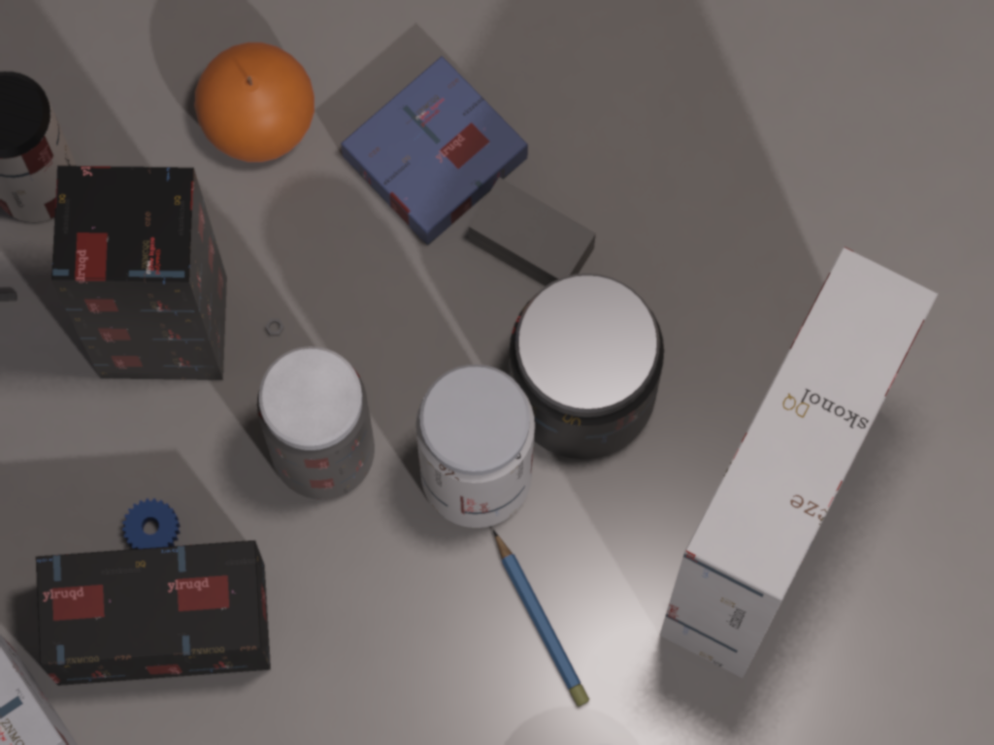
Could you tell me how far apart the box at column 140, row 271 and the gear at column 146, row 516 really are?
0.23 meters.
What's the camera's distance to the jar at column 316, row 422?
1.76 meters.
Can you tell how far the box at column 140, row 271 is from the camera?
1.70 meters.
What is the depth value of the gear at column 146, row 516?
1.88 meters.
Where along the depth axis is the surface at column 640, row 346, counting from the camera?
1.80 meters.
